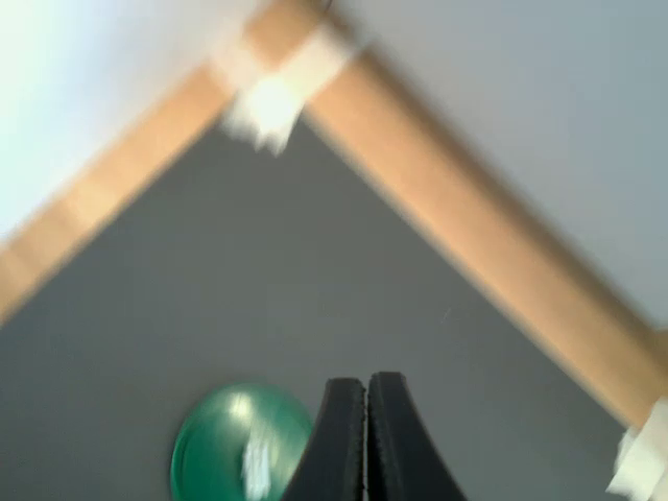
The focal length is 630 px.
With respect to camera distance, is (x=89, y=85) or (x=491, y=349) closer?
(x=89, y=85)

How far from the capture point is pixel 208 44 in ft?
1.391

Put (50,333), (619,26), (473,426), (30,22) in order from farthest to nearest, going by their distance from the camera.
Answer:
(473,426), (50,333), (619,26), (30,22)

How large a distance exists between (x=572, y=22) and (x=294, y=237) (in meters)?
0.207

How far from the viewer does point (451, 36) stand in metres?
0.397

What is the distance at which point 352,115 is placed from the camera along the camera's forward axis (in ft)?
1.490

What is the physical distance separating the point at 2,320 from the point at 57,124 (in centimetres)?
11.9

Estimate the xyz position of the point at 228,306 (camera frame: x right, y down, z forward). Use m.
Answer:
(-0.068, 0.036, 0.402)

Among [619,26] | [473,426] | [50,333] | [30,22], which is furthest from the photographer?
[473,426]

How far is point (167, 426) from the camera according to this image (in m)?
0.377

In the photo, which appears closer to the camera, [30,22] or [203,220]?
[30,22]

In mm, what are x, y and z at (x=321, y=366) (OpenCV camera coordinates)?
(-8, 75, 408)

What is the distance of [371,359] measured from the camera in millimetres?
417

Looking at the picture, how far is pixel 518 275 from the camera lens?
1.505ft

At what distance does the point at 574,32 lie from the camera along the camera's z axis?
0.336m

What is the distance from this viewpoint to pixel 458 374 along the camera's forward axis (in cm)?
42.9

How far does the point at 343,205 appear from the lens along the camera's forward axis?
0.437 meters

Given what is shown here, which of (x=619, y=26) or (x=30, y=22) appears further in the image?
(x=619, y=26)

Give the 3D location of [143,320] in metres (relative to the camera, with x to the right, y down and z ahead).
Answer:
(-0.116, 0.043, 0.388)

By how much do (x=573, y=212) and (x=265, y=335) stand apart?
0.747ft

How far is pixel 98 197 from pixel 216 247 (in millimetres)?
79

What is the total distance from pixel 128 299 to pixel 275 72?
0.607ft

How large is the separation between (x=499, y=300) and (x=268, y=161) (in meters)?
0.189
